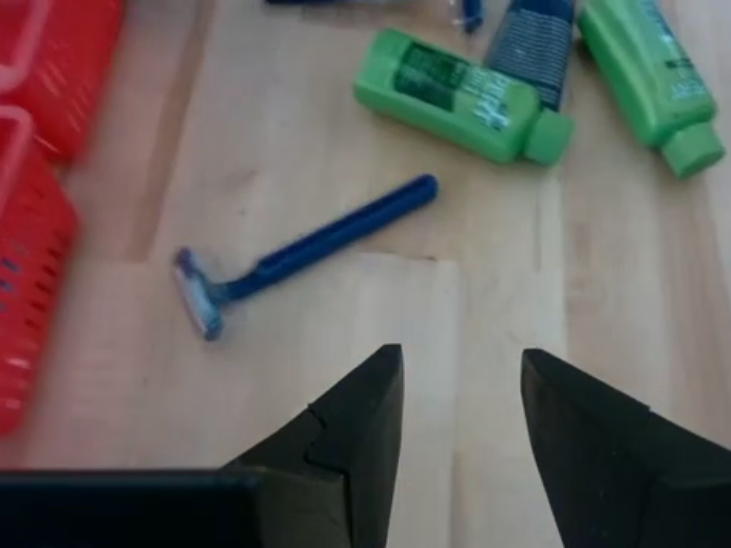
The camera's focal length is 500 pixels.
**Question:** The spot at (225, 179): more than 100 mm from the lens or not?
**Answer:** Yes

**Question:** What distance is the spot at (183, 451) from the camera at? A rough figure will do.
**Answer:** 195 mm

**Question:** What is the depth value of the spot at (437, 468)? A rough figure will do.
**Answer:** 188 mm

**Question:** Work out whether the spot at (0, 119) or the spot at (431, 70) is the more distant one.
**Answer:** The spot at (431, 70)

